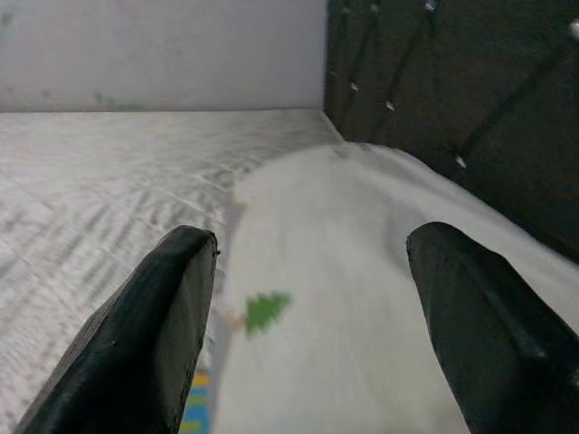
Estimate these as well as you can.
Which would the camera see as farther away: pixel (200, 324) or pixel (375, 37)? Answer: pixel (375, 37)
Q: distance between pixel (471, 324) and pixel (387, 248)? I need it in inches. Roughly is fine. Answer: 10 inches
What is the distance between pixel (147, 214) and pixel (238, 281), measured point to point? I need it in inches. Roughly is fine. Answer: 16 inches
